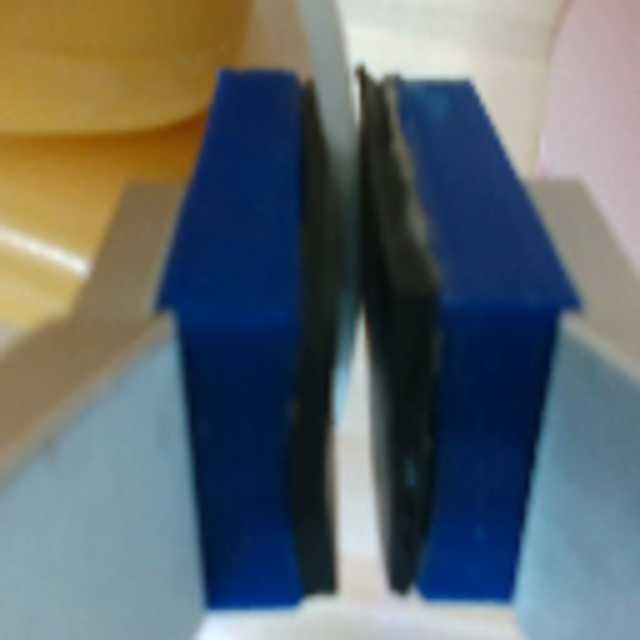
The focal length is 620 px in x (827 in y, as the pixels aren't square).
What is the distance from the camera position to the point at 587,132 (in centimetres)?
19.6

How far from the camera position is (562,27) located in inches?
7.67

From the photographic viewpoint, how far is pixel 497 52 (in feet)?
0.68

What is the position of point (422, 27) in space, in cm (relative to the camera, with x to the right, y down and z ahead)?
(3.3, -7.2, 20.4)

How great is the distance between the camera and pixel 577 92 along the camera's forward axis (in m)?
0.19

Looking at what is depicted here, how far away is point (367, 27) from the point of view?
0.671ft

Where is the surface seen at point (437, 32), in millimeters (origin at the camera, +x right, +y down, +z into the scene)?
(38, -71, 205)

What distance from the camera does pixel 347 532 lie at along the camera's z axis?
329 millimetres

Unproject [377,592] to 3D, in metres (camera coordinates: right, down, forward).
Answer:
(0.032, 0.116, 0.351)

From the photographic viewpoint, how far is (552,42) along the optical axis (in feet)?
0.66

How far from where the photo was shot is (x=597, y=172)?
7.93 inches

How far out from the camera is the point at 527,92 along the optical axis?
0.698ft
